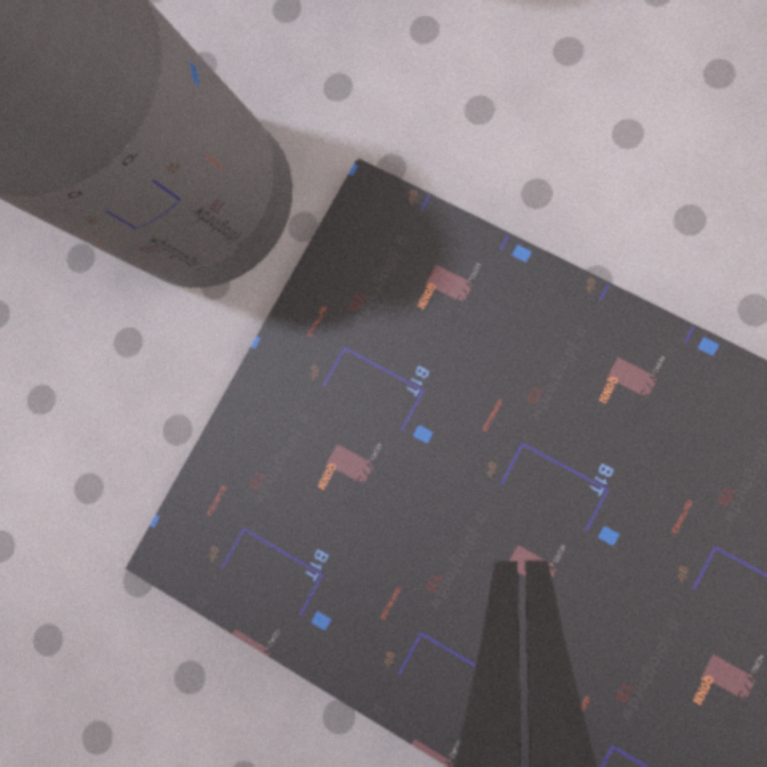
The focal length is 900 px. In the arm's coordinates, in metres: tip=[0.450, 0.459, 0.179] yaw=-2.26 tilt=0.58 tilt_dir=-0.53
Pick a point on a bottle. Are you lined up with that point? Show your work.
Bottle: at (133, 141)
Where the gripper would land: (562, 548)
Error right in the image ≈ -0.081 m
Error up in the image ≈ 0.084 m
Image right, in the arm's axes = (cos(yaw), sin(yaw)) = (cos(-2.26), sin(-2.26)) = (-0.636, -0.772)
Image up, in the arm's axes = (-sin(yaw), cos(yaw)) = (0.772, -0.636)
Move = error right × image right + error up × image up = -0.081 × (-0.636, -0.772) + 0.084 × (0.772, -0.636) = (0.116, 0.009) m
Goal = tip + move = (0.450, 0.459) + (0.116, 0.009) = (0.566, 0.468) m
Length of the move = √(0.116² + 0.009²) = 0.116 m
Lined up (within 0.02 m)? 0.116 ≥ 0.02, so no
